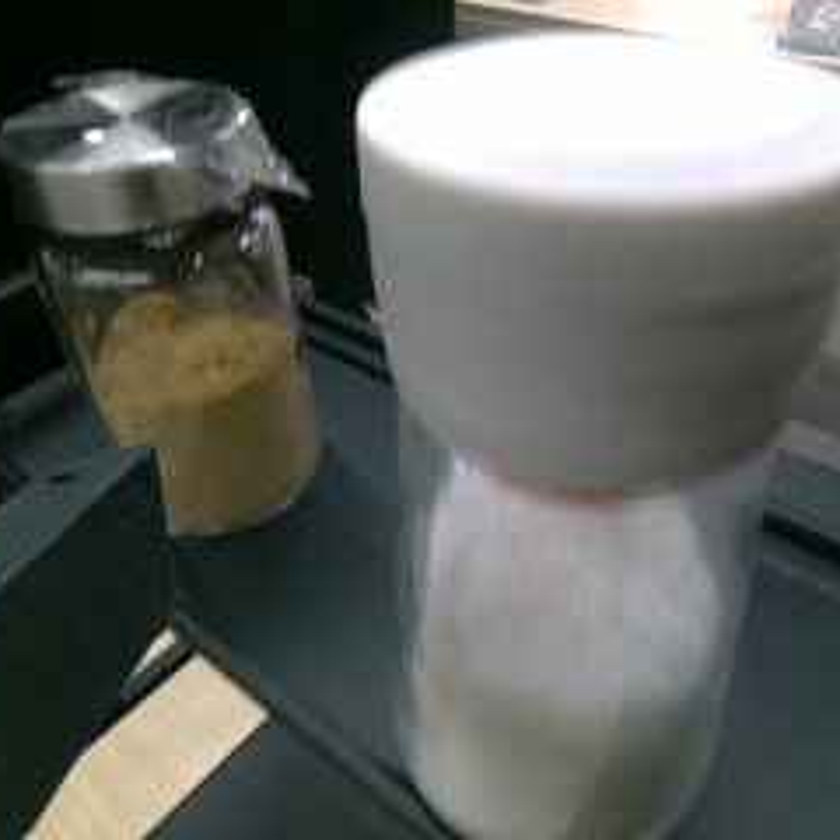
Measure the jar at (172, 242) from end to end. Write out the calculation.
True size ~ 13.4 cm
Endpoints: (119, 74), (261, 521)
Apparent size = sqrt((261 - 119)**2 + (521 - 74)**2) = 469 px
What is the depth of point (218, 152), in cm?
18.7
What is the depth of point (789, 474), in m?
1.717
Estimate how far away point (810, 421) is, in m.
1.854
